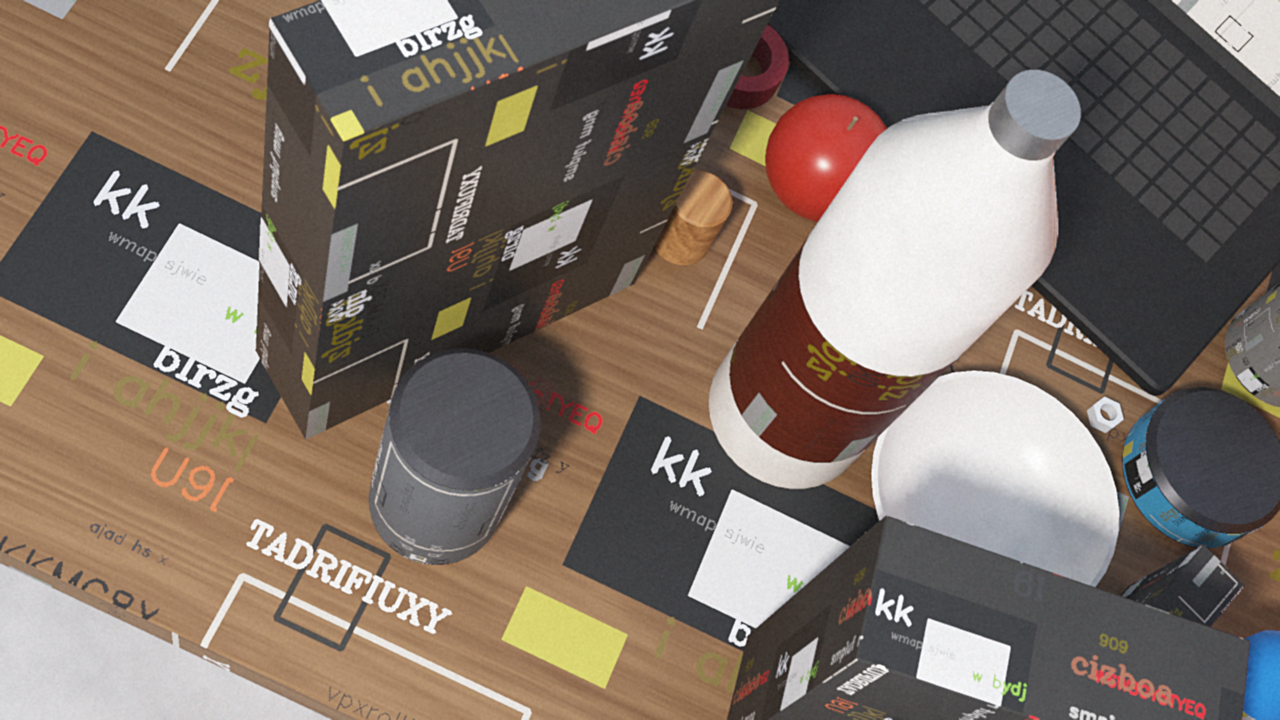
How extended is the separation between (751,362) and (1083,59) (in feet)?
1.161

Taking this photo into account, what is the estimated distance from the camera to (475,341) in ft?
2.740

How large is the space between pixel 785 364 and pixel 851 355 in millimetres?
52

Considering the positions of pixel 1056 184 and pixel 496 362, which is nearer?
pixel 496 362

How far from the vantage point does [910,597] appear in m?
0.648

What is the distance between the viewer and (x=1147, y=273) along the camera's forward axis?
38.07 inches

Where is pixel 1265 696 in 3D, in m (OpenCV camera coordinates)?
(0.295, 0.158, 0.781)

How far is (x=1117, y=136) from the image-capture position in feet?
3.284

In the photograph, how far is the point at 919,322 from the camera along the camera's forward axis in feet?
2.258

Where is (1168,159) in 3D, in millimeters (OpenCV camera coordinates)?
(320, -121, 1003)

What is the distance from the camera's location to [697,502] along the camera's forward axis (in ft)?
2.817

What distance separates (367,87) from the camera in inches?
22.58

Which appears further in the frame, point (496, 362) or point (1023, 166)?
point (496, 362)

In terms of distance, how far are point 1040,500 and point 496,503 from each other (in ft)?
1.053

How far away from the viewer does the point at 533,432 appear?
72.2 centimetres

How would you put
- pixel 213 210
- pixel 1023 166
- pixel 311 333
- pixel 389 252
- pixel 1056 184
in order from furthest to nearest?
pixel 1056 184 > pixel 213 210 > pixel 311 333 > pixel 389 252 > pixel 1023 166

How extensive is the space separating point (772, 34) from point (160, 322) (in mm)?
384
